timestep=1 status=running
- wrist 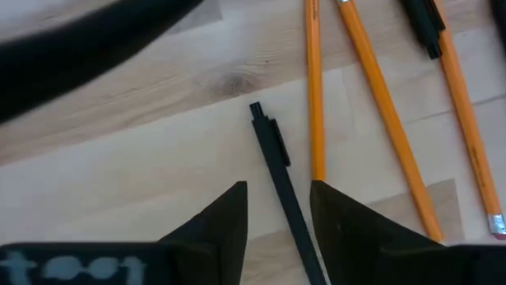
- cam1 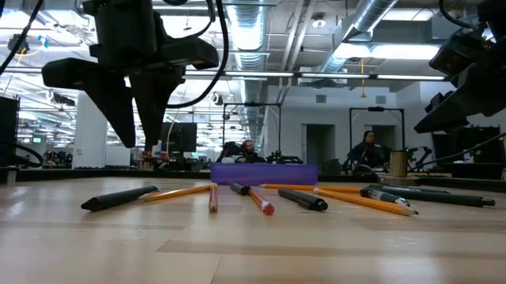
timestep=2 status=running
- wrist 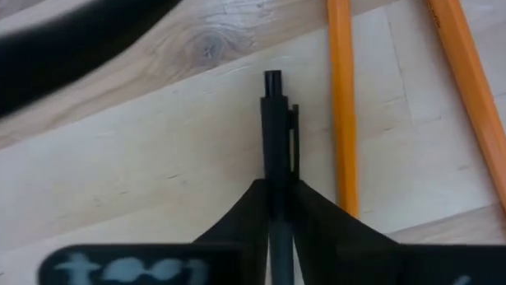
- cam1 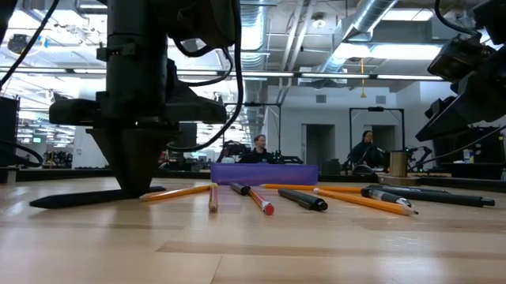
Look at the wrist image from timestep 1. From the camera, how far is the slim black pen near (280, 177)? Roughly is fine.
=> It's roughly 16 cm from the lens.
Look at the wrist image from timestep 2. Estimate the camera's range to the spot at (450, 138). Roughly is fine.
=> The camera is 9 cm from the spot at (450, 138).
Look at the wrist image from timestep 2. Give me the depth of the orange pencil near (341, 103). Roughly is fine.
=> Its depth is about 9 cm.
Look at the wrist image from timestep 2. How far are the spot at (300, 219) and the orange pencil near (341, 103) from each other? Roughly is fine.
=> It comes to 4 cm.
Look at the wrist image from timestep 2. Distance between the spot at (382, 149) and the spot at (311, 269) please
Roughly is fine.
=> roughly 5 cm
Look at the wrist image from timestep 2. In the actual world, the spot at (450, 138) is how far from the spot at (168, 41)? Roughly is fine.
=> approx 11 cm
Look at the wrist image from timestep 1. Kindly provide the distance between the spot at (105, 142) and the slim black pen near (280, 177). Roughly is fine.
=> 11 cm
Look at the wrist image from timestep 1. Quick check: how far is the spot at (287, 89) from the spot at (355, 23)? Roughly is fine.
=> About 5 cm apart.
